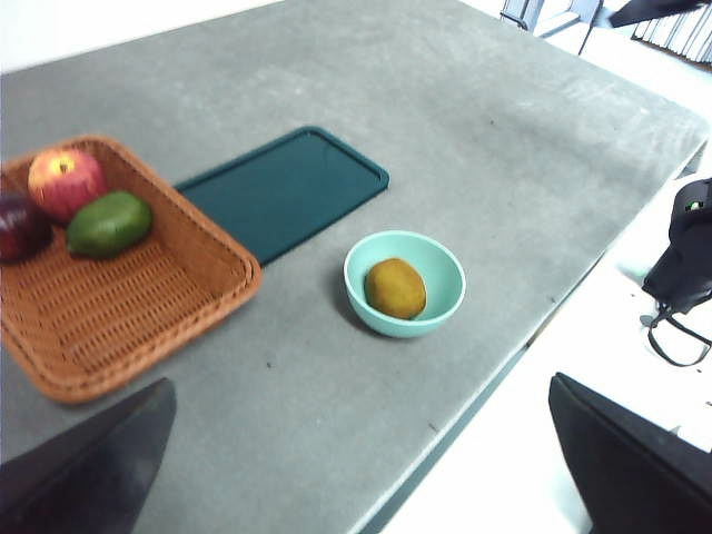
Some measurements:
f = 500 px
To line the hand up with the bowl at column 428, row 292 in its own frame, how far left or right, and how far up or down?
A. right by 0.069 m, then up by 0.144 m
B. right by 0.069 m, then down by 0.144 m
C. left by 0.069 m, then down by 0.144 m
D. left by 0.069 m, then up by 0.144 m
B. right by 0.069 m, then down by 0.144 m
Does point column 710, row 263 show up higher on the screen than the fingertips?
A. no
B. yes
B. yes
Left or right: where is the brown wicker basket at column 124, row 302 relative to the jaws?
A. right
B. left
B. left
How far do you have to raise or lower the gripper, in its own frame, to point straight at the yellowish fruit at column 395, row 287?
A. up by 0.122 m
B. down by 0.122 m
B. down by 0.122 m
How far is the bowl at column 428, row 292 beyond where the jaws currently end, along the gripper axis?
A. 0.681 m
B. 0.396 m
B. 0.396 m
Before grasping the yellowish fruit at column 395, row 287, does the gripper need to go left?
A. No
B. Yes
A. No
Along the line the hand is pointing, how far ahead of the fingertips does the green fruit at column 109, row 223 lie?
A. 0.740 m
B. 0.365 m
B. 0.365 m
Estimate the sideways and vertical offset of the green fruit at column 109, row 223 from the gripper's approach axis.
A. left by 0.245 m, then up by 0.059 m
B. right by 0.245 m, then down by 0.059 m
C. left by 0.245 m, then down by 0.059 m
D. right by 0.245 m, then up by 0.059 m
C. left by 0.245 m, then down by 0.059 m
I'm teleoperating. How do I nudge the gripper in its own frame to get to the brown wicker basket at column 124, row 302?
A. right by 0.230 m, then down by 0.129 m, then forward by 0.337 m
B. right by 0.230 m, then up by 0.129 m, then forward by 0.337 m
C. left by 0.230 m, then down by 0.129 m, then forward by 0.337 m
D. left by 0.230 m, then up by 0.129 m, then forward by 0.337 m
C. left by 0.230 m, then down by 0.129 m, then forward by 0.337 m
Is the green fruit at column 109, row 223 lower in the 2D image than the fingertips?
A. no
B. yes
A. no
